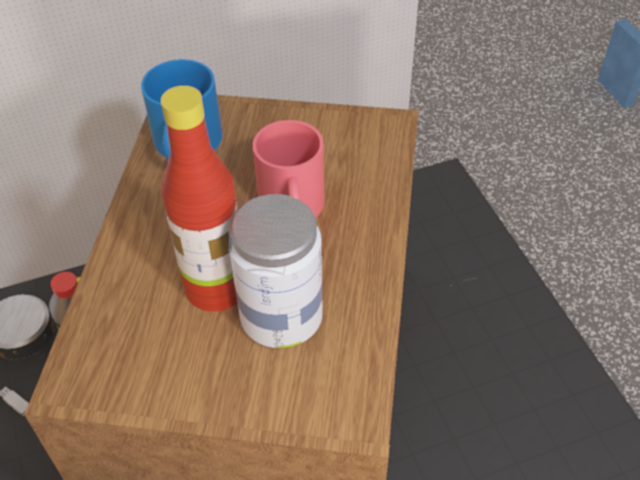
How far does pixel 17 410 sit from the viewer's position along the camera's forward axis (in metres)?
1.019

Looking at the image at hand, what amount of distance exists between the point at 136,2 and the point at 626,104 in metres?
1.679

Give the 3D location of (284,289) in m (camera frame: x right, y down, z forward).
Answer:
(-0.029, 0.040, 0.668)

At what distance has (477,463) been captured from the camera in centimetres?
97.1

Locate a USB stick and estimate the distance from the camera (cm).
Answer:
(14, 400), 102.5 cm

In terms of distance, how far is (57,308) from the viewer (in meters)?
0.994

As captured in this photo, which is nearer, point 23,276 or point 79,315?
point 79,315

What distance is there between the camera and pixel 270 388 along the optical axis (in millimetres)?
713

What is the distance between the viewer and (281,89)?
1.336m

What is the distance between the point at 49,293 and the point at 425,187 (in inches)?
22.58

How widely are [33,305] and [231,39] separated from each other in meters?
0.481

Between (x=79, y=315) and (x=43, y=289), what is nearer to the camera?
(x=79, y=315)

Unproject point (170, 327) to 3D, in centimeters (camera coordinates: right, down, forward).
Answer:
(-13.8, 8.1, 75.6)

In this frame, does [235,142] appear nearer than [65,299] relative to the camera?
Yes

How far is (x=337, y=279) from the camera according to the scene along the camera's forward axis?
0.789 metres

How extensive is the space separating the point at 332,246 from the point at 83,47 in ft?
1.818

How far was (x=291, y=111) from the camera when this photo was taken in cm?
94.6

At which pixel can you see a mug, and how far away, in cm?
[290,151], 84.3 cm

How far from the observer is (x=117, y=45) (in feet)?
3.831
